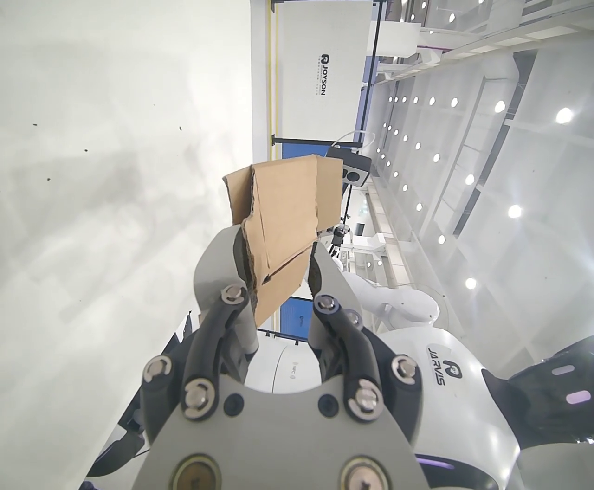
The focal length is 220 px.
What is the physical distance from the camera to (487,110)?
4.65 metres

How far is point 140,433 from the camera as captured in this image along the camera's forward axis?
2.305 feet

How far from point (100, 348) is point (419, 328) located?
56.6cm

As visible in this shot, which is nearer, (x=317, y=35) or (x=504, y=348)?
(x=317, y=35)

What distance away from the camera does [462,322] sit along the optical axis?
4.80 meters

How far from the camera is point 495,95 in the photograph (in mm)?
4423

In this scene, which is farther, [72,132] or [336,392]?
[72,132]

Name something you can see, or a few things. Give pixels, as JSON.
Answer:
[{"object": "carton", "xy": [282, 205]}]

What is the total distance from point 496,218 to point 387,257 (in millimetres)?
2947

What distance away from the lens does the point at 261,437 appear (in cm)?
5.1

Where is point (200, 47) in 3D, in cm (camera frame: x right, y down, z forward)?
(-14.1, -34.0, 35.4)

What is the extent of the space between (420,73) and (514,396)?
30.548 ft

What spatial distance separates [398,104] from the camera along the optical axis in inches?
291.18

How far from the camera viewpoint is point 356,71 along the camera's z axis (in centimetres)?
231.0

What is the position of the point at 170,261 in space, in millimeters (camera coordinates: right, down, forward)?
(-199, 22, 385)

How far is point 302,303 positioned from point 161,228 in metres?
3.96

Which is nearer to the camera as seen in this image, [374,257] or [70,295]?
[70,295]

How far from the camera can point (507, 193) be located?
4.17 metres
